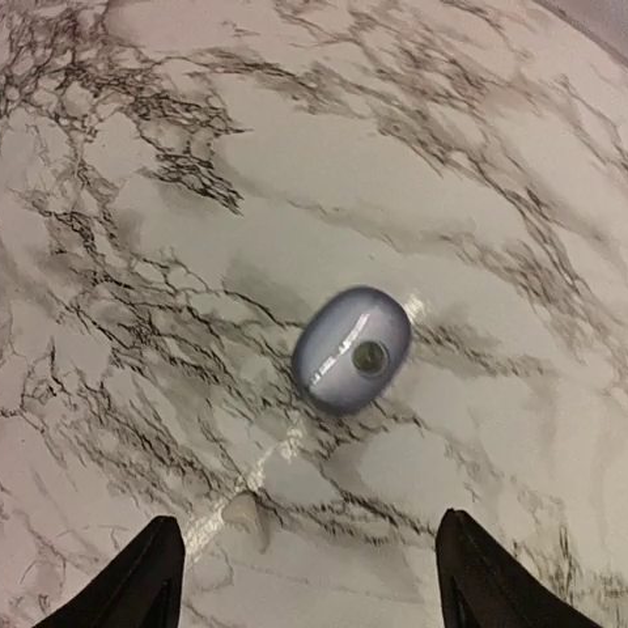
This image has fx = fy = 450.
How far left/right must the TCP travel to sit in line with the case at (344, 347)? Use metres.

0.017 m to the right

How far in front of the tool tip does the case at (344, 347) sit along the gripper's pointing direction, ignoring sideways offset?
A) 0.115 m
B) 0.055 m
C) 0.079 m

A

